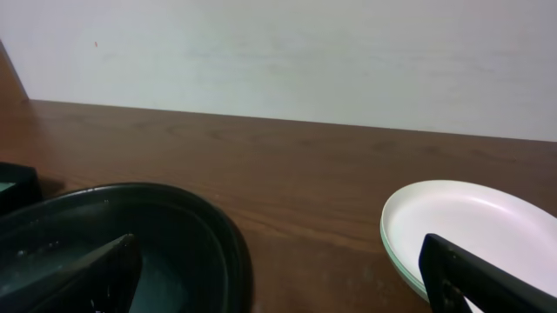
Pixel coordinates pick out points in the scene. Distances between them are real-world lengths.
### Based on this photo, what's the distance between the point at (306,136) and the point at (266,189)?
18.3cm

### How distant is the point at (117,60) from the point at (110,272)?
76.3cm

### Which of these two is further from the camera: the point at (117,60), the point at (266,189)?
the point at (117,60)

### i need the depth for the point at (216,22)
57.7cm

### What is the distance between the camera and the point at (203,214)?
35.6cm

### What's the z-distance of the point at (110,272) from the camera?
7.9cm

